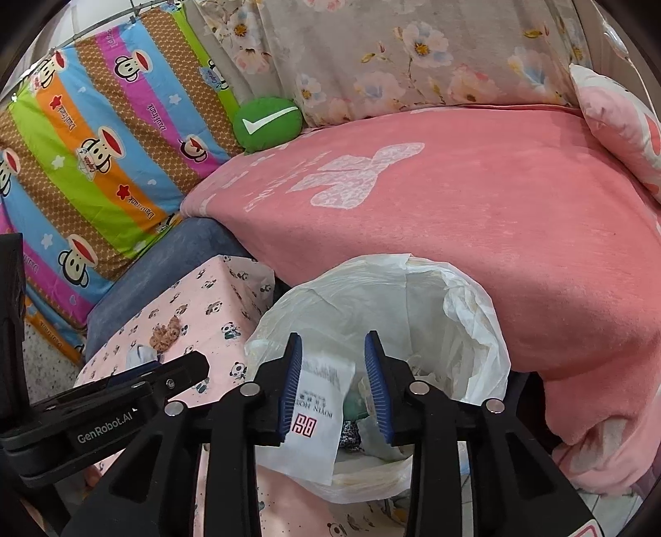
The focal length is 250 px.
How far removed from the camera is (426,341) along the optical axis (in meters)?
0.333

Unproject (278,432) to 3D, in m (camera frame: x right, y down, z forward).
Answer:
(-0.016, 0.046, 0.065)

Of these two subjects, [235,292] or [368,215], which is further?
[235,292]

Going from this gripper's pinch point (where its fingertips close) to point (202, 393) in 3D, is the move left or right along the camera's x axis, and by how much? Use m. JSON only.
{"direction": "left", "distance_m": 0.163}

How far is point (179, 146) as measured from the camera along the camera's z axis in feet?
2.948

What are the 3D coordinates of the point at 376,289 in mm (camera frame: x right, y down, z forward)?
(57, 14, 324)

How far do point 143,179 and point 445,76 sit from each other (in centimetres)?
121.2

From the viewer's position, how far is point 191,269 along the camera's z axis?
0.756m

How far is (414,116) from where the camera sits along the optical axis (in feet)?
2.189

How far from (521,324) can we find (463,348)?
75 millimetres

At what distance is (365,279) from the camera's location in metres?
0.319

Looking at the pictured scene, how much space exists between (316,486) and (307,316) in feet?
0.693

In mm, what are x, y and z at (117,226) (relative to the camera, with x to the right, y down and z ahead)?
(-903, -219, 783)

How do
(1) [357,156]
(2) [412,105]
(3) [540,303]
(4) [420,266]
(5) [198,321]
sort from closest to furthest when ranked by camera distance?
(3) [540,303]
(4) [420,266]
(5) [198,321]
(1) [357,156]
(2) [412,105]

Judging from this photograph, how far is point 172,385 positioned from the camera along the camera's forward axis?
0.109 metres

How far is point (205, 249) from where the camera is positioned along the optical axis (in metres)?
0.782

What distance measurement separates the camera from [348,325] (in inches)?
14.46

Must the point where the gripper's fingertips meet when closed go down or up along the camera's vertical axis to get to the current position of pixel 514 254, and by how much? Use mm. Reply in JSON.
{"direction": "up", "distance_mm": 60}

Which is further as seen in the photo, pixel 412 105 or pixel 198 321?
pixel 412 105

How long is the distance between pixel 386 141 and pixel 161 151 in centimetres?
95.3

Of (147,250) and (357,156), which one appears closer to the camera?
(357,156)

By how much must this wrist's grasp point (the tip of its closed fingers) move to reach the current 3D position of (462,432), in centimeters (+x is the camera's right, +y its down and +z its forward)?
(4.1, 1.3, -6.5)

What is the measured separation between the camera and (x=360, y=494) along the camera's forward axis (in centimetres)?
13.2

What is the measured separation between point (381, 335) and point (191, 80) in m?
1.341

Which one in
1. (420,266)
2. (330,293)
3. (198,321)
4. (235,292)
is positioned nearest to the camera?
(420,266)

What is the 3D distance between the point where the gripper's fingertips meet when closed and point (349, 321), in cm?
23.7

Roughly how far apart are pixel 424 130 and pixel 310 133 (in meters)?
0.648
